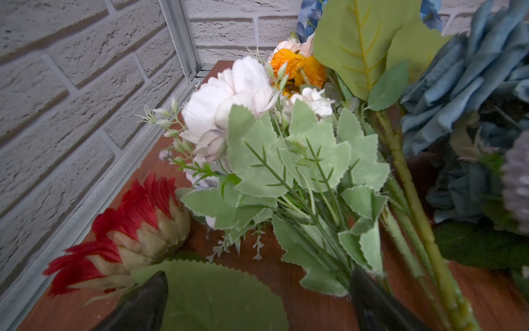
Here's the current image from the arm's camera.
Consider two claims. First: the red flower at [140, 231] is farther from the lens than the green leaf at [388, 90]. Second: the green leaf is farther from the lens than the red flower at [140, 231]. Which one is wrong, the first claim or the second claim?
A: the second claim
B: the first claim
B
In a camera frame with z pointing forward, is the z-offset from the green leaf to the red flower at [140, 231] negative or positive?
A: negative
B: positive
A
If pixels are streamed from the bottom row upward, does the green leaf arrive after the red flower at [140, 231]?
A: no
B: yes
B
If a scanner bar swept this photo starting at its right side, which would it pass over later, the red flower at [140, 231] or the green leaf?
A: the green leaf
B: the red flower
B
